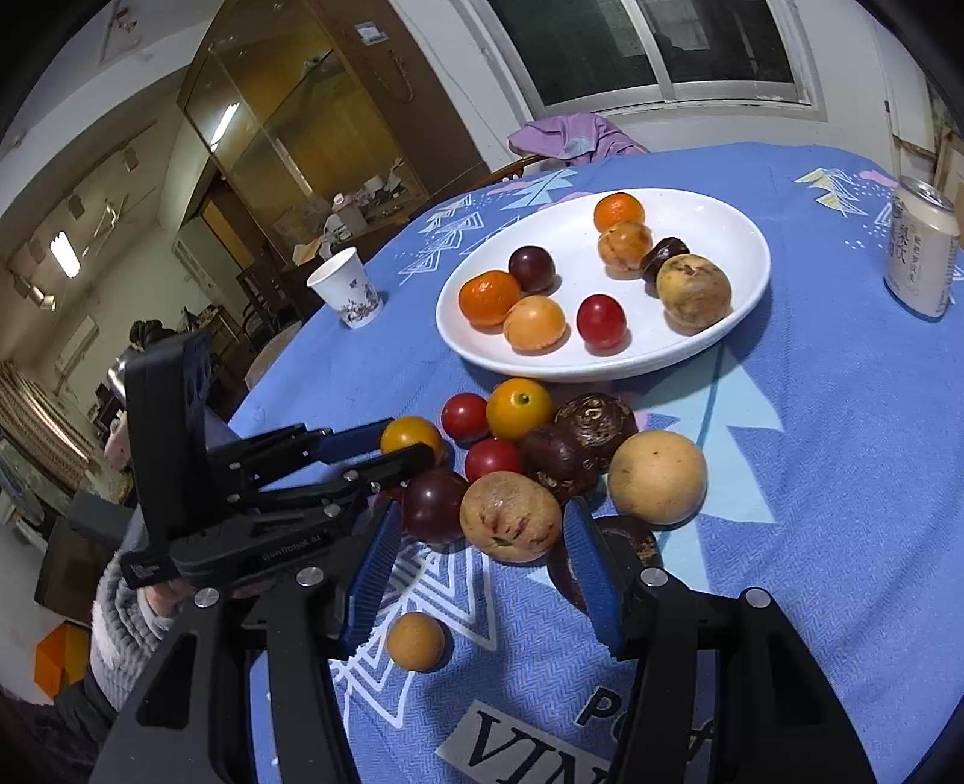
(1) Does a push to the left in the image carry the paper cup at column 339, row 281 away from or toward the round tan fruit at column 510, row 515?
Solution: away from
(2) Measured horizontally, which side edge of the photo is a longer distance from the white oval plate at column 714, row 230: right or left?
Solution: left
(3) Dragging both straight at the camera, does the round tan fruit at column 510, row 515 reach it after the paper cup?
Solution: no
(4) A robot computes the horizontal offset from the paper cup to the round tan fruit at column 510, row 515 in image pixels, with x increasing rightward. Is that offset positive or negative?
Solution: positive
